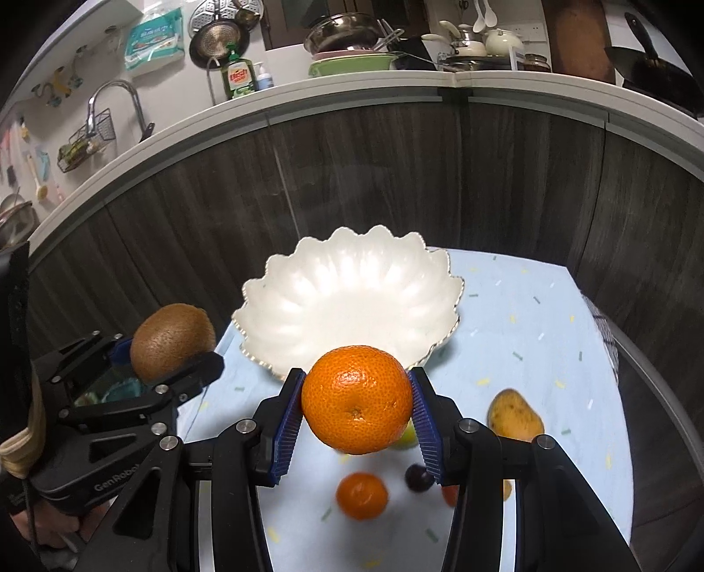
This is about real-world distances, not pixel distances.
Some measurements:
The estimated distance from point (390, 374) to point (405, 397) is 0.4 in.
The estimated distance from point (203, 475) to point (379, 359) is 2.9 in.
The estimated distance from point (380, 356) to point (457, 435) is 1.7 in.
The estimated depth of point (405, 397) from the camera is 3.8 in.
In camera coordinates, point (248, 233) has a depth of 21.2 in.
